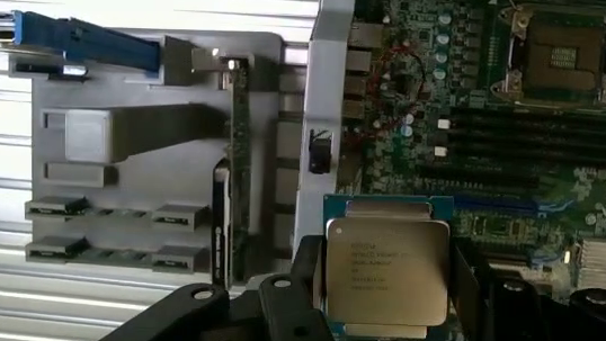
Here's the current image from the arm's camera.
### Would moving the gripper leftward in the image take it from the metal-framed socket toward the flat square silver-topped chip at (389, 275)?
yes

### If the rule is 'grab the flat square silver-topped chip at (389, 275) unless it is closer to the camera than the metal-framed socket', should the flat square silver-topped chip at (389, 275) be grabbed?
no

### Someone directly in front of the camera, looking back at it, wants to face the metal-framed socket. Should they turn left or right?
left

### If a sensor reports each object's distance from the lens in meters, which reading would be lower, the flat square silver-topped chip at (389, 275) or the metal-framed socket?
the flat square silver-topped chip

